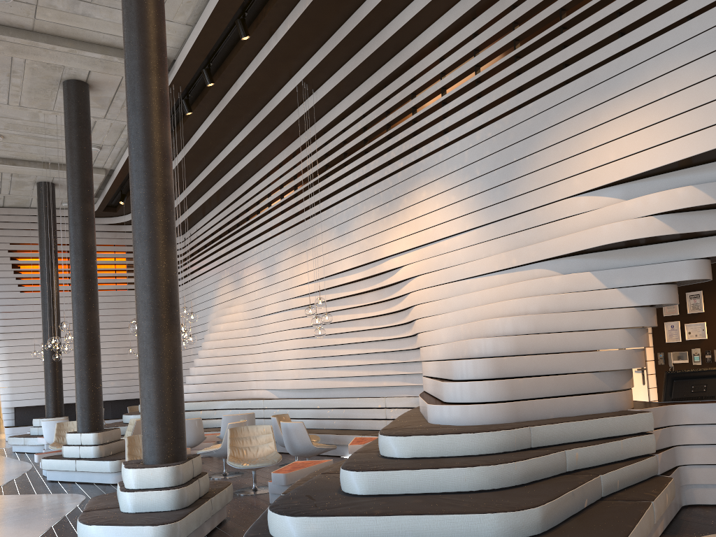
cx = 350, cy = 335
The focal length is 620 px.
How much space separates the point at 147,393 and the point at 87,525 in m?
1.14

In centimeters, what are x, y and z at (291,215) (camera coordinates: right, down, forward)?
(-104, -211, 1089)

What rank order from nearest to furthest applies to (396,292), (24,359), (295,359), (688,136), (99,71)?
1. (688,136)
2. (396,292)
3. (99,71)
4. (295,359)
5. (24,359)

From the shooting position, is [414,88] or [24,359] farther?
[24,359]

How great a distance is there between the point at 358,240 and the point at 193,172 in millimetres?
5856

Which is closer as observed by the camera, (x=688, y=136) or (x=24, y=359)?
(x=688, y=136)

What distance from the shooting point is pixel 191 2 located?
7789mm

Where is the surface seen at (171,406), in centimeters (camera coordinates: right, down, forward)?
(-154, 62, 531)

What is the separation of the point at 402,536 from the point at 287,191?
868cm

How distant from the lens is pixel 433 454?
4.48 meters

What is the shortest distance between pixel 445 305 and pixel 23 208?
13691 mm

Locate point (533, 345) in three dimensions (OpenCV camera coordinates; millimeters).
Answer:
(1587, 86, 5347)

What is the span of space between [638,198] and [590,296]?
91 cm

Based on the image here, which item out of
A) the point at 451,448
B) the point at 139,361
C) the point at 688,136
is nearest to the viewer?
the point at 451,448

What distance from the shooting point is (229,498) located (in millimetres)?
6029

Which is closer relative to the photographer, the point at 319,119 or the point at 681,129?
the point at 681,129

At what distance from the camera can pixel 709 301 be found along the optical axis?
7.52 meters

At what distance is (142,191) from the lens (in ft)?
17.6

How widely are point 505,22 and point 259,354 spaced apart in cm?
772

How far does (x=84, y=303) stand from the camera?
9125mm

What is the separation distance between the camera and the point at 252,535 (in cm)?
406

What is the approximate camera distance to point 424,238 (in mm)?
7615

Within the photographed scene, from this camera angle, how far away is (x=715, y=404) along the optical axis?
543cm
